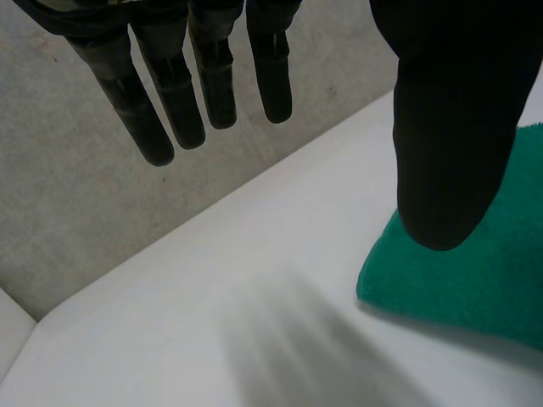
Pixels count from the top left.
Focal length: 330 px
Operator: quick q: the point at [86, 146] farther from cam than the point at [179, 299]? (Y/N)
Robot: Y
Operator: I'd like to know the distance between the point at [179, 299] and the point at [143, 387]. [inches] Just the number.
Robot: 5.3
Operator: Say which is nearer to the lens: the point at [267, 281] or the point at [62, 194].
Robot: point at [267, 281]
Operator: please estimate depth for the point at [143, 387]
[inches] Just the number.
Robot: 13.0
